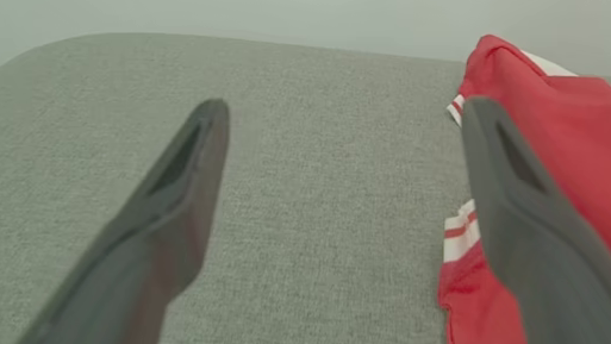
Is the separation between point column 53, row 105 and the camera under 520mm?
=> yes
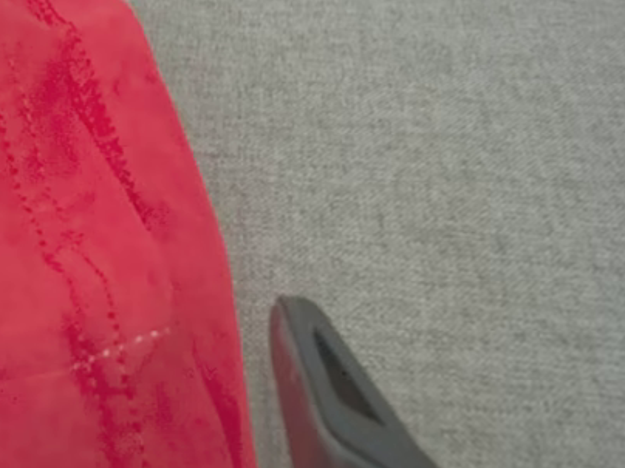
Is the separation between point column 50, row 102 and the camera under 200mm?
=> yes
